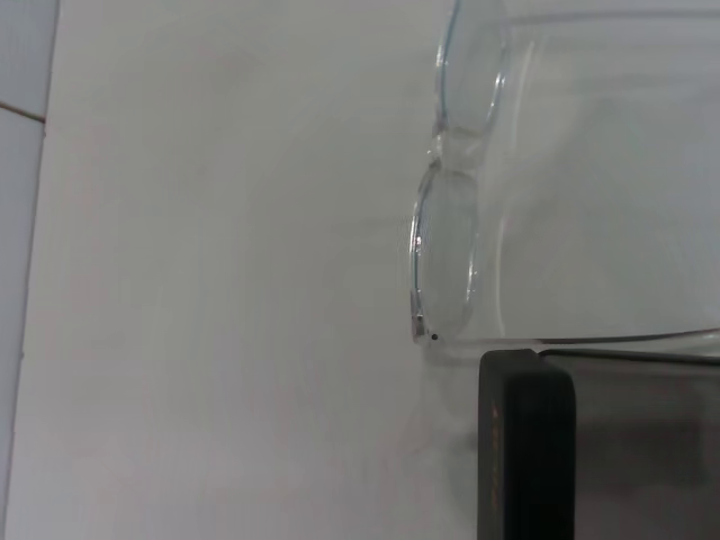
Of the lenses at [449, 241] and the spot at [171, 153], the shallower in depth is the lenses at [449, 241].
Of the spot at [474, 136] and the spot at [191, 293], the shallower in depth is the spot at [474, 136].
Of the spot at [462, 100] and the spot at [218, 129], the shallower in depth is the spot at [462, 100].
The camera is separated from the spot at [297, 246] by 0.318 m.
